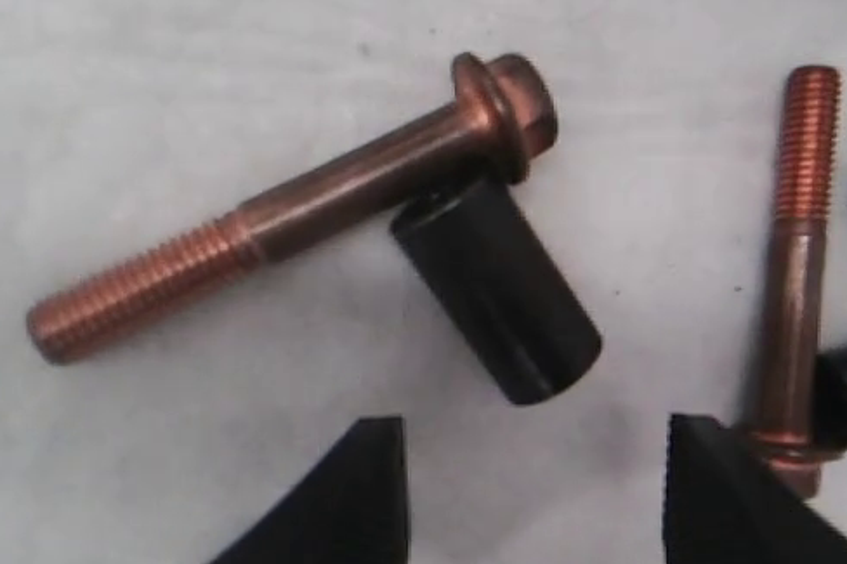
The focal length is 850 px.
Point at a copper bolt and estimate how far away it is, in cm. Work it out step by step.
Position in the image: (500, 120)
Edges: (83, 357), (544, 86)
Size in pixels = sqrt((544 - 83)^2 + (357 - 86)^2) = 535 px
True size: about 7.7 cm
Distance from the camera = focal length * true size / size in pixels = 850 * 7.7 / 535 = 12.2 cm
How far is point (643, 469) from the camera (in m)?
0.158
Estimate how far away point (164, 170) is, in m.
0.124
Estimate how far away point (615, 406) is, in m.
0.155
